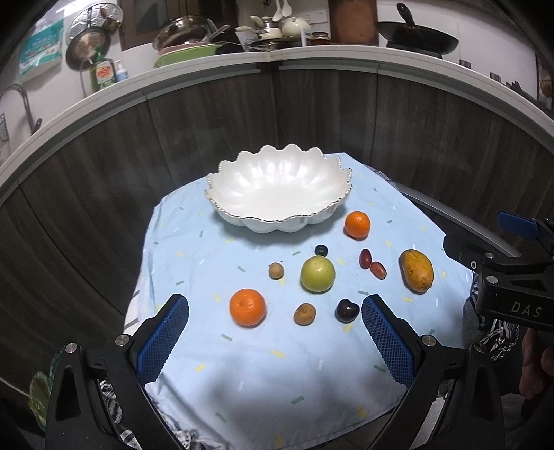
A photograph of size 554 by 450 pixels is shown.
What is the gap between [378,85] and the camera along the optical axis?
399mm

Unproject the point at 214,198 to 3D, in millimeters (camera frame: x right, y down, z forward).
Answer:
(-109, -66, 370)

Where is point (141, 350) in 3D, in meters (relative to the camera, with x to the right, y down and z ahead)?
(-0.050, 0.044, 0.060)

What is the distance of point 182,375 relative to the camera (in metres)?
0.20

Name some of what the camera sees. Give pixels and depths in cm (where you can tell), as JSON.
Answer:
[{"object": "green apple", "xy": [318, 274], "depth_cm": 25.9}, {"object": "empty white scalloped bowl", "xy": [277, 194], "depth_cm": 45.0}, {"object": "light blue cloth", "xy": [242, 363], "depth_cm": 21.5}, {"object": "blueberry", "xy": [321, 250]}, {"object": "dark wood panel wall", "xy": [104, 180], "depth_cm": 39.1}, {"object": "yellow mango", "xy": [416, 271], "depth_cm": 24.5}]

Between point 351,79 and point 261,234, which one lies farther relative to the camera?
point 351,79

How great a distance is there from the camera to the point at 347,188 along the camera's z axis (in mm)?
354

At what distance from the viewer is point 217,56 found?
42.1cm

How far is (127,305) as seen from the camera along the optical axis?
22.89 inches

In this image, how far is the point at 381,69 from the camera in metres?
0.36

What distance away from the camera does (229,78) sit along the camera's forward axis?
50.5 cm

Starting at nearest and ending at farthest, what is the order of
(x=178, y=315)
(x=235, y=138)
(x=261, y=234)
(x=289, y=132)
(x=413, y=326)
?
(x=178, y=315) → (x=413, y=326) → (x=261, y=234) → (x=235, y=138) → (x=289, y=132)

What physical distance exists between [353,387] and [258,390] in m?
0.11

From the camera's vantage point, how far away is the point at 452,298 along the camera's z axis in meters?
0.23

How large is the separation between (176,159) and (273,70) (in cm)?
45.1

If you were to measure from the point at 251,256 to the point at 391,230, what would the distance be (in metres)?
0.25

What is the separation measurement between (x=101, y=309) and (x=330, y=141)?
0.94 m

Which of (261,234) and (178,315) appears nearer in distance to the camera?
(178,315)
